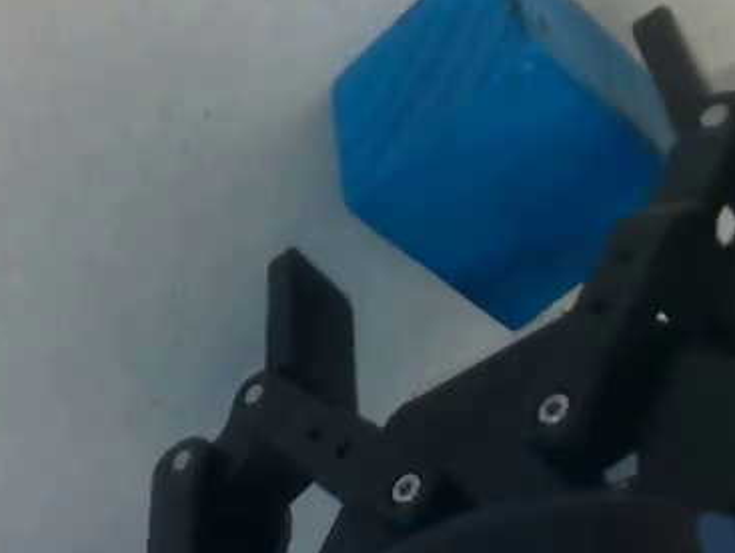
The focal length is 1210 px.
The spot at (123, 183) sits 285 millimeters from the camera.
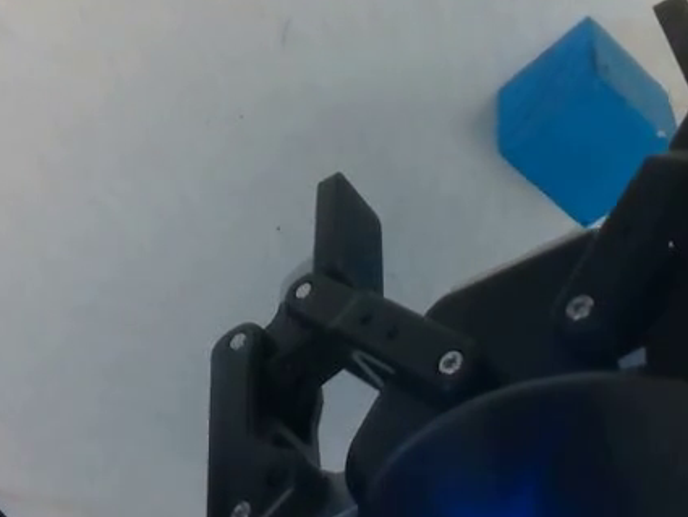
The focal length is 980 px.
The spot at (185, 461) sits 583 millimeters from the camera.
